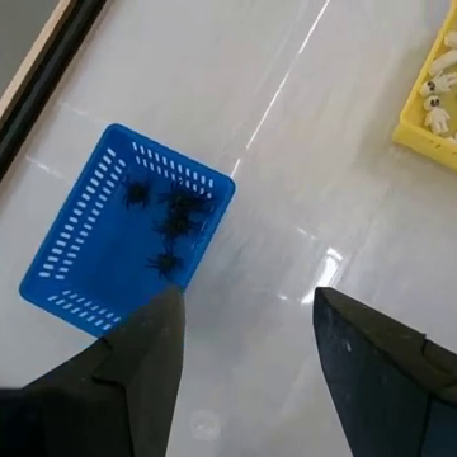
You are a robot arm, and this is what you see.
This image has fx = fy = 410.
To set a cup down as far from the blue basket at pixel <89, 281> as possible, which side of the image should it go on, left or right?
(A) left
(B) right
(B) right

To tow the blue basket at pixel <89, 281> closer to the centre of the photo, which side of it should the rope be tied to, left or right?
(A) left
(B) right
(B) right

